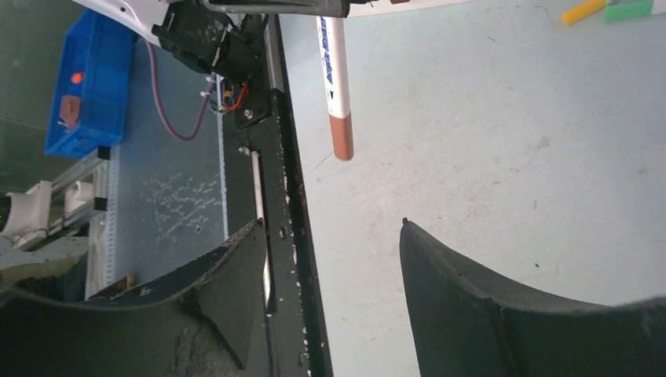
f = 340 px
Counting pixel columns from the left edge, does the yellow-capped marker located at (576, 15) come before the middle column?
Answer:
No.
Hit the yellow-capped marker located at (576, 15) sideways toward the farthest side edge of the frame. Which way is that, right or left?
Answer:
Left.
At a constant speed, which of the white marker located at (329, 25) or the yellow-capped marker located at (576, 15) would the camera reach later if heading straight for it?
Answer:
The yellow-capped marker.
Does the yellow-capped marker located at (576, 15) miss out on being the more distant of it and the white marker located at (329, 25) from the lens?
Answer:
No.
